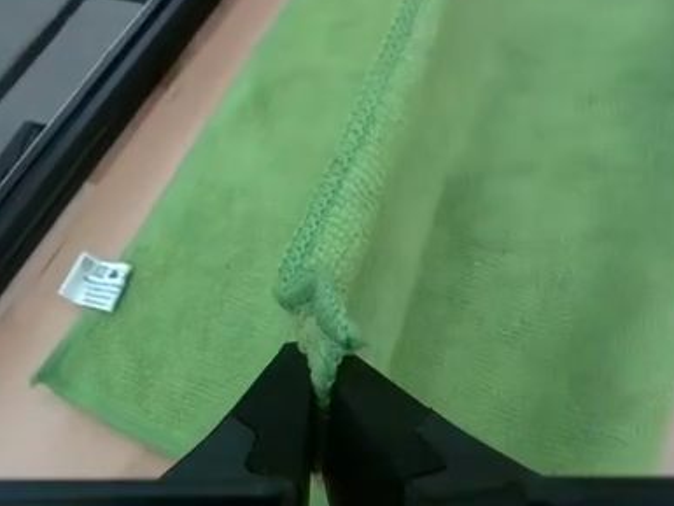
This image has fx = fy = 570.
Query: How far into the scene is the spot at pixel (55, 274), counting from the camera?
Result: 22.8 cm
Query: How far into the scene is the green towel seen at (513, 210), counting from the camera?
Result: 21.0 cm
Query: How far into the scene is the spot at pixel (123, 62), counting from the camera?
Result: 26.3 cm
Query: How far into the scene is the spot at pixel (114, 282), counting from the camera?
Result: 22.0 cm
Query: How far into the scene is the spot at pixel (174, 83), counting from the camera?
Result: 27.7 cm
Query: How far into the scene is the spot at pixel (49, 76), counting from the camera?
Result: 161.9 cm
